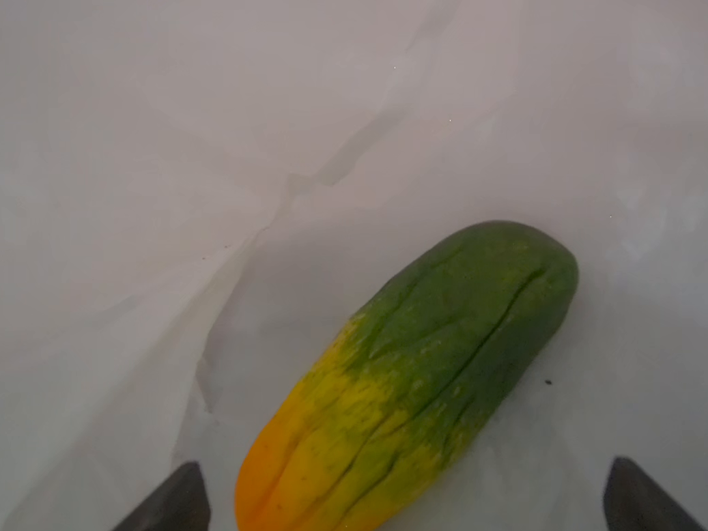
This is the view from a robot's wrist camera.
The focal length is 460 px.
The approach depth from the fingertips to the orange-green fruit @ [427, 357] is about 4.2 cm.
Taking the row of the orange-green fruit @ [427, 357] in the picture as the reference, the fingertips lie below it.
